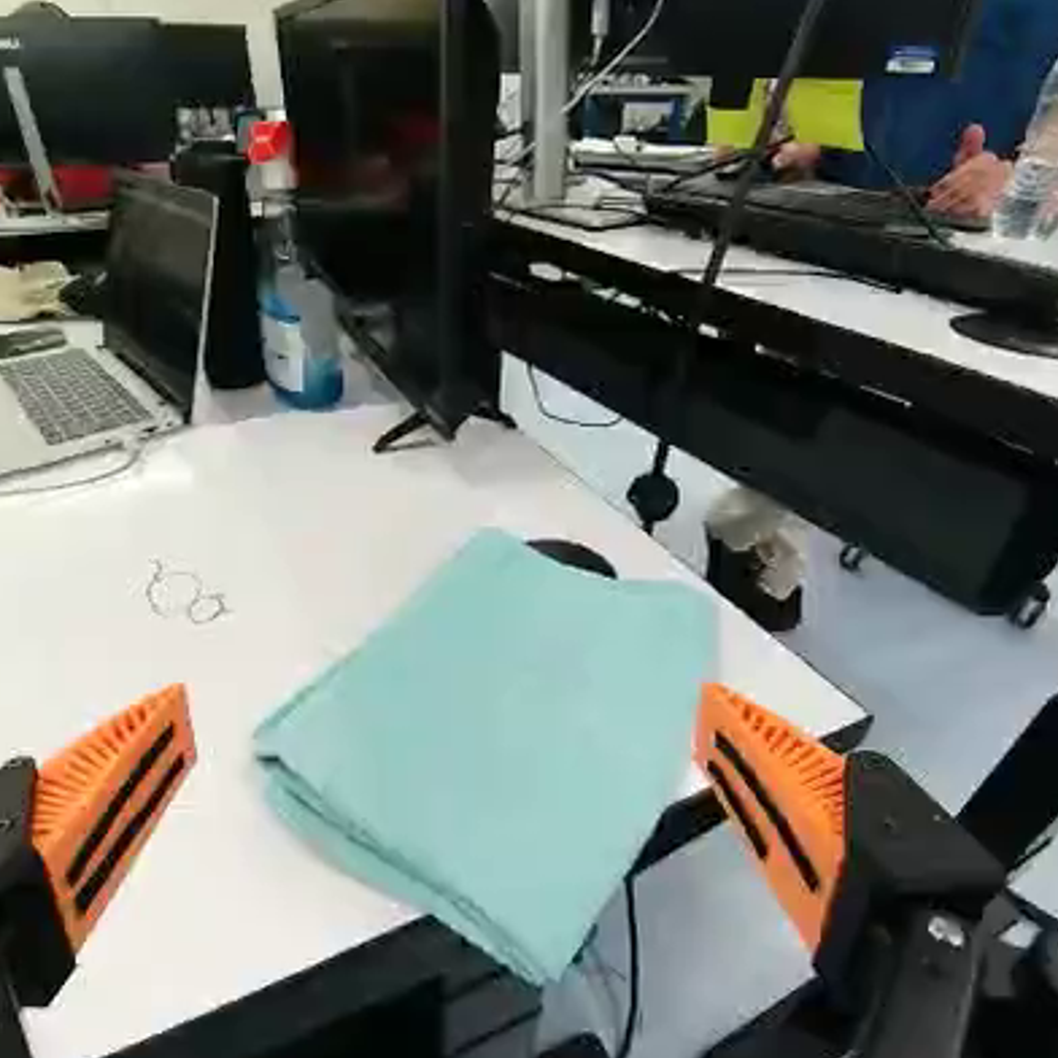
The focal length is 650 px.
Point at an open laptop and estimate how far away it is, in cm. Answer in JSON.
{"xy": [63, 398], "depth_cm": 70.9}
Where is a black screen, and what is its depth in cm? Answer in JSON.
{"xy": [387, 184], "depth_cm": 55.0}
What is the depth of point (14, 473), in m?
0.590
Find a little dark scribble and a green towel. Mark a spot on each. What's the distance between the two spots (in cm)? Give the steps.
Little dark scribble: pixel (190, 597), depth ≈ 45.1 cm
Green towel: pixel (492, 735), depth ≈ 34.3 cm
Gap across the image ≈ 21.2 cm
Depth gap = 45.1 − 34.3 = 10.8 cm
Straight-line distance = √(gap across the image² + depth gap²) = √(21.2² + 10.8²) = 23.8 cm
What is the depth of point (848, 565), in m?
1.755
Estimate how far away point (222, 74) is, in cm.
384.7
